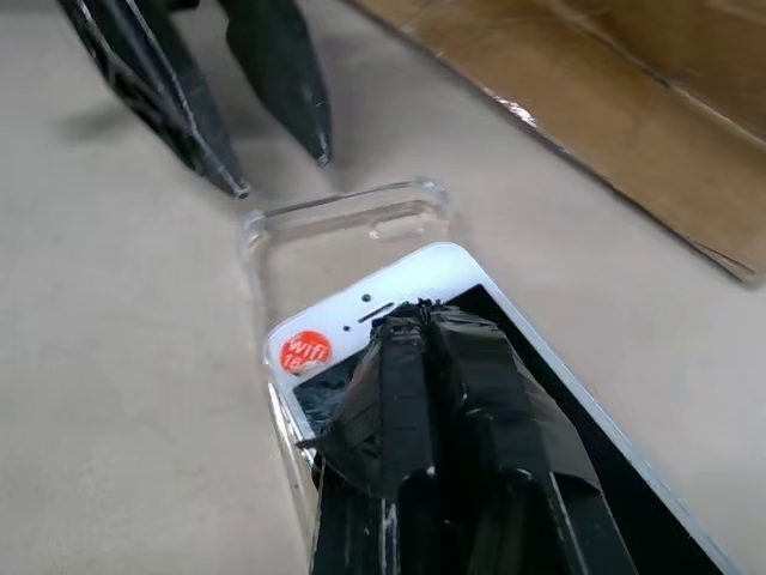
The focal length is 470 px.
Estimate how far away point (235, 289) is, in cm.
11.6
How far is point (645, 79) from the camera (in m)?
0.160
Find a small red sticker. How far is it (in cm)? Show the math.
Position in the image: (306, 350)
Edge pixels: (280, 359), (328, 341)
Apparent size = sqrt((328 - 280)^2 + (359 - 341)^2) = 51 px
Actual size: about 1.1 cm
Distance from the camera = focal length * actual size / apparent size = 470 * 1.1 / 51 = 10.1 cm
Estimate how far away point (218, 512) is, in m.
0.091
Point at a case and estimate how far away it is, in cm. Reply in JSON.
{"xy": [306, 250], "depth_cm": 12.5}
